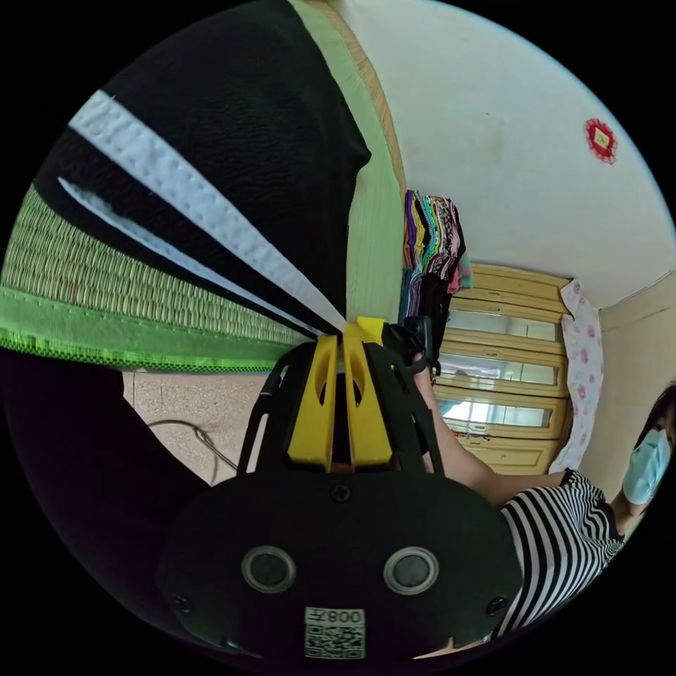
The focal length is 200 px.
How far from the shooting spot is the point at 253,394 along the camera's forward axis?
77.3cm

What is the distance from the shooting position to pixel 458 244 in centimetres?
73.1

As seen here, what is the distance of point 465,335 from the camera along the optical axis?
1.300 m

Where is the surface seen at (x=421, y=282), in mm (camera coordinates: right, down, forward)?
(350, -262, 785)

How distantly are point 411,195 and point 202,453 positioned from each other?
139.1 centimetres

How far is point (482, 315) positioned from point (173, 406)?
1.774 m

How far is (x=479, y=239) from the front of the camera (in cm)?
97.2

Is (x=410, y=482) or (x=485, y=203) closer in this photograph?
(x=410, y=482)

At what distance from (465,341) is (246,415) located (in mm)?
1464

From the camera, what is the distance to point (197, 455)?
0.562m

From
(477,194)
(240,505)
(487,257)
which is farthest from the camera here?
(487,257)

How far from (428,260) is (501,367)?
3.396ft

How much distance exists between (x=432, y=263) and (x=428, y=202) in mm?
288

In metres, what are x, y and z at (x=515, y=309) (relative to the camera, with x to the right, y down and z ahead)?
(1.258, -0.246, 1.070)

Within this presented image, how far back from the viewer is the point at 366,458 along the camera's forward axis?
0.202ft

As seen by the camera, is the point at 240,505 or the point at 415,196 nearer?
the point at 240,505

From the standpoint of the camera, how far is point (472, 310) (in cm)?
122.0

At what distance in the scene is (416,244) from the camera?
0.751 m

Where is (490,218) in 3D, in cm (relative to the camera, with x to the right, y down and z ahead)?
(85.8, -71.2, 79.4)

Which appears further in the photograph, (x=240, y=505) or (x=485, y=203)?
(x=485, y=203)

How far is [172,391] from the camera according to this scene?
1.516 feet

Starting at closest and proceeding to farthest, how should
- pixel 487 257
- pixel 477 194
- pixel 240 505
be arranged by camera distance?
pixel 240 505 → pixel 477 194 → pixel 487 257

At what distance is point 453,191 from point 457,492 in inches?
47.18
